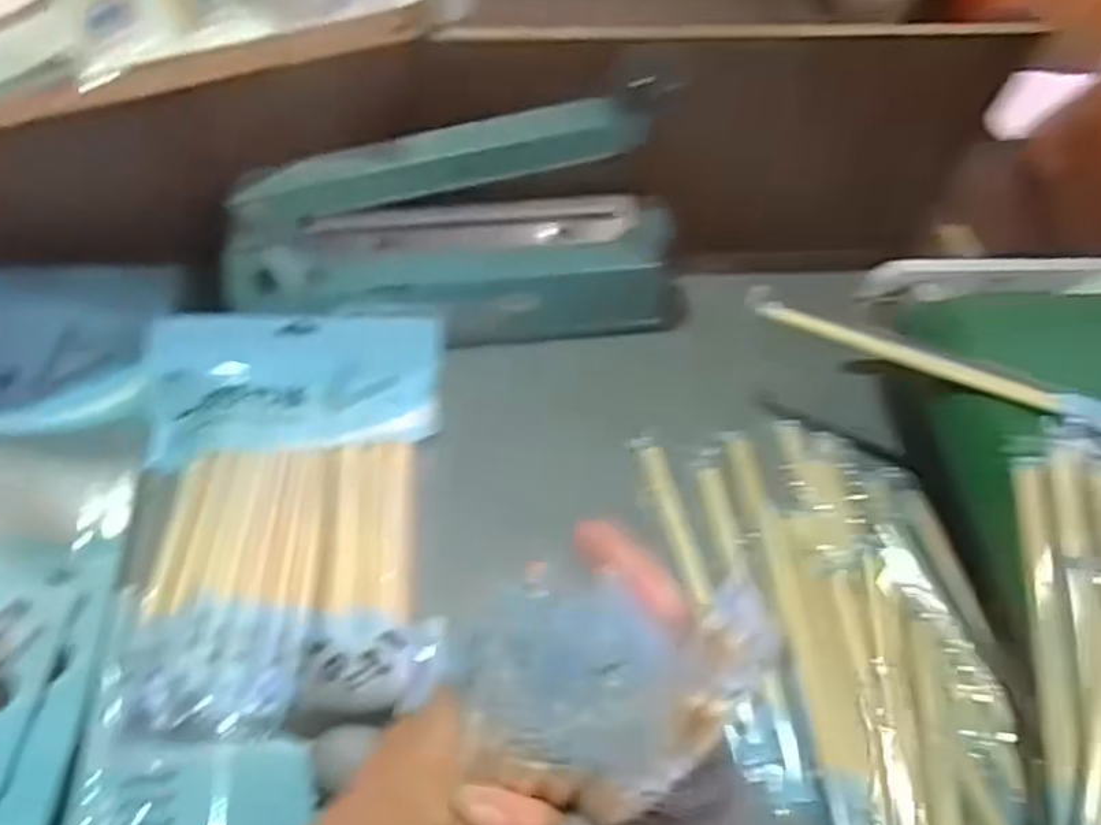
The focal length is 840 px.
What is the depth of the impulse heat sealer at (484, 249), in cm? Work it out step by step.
Edges: (222, 260), (672, 217)
Real span ≈ 29.6 cm
Span in the image = √((672 - 222)² + (260 - 217)²) = 452 px
Depth = focal length · real span / span in the image = 840 · 29.6 / 452 = 55.0 cm
